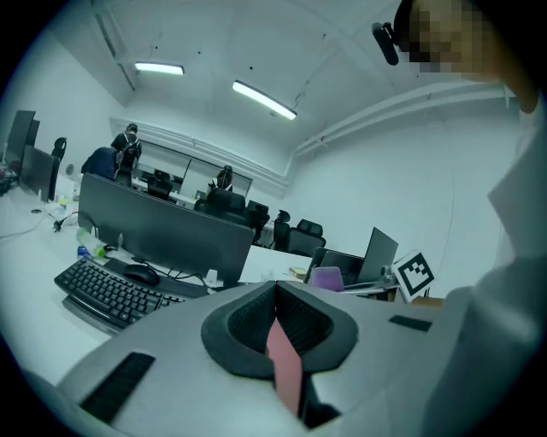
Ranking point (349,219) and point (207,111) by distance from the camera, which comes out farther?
point (207,111)
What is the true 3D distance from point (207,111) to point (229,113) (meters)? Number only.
0.56
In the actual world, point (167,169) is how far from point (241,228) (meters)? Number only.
3.79
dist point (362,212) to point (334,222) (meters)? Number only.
0.48
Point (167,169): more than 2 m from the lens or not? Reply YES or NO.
YES
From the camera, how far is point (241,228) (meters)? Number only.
0.47
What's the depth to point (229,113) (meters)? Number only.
2.63
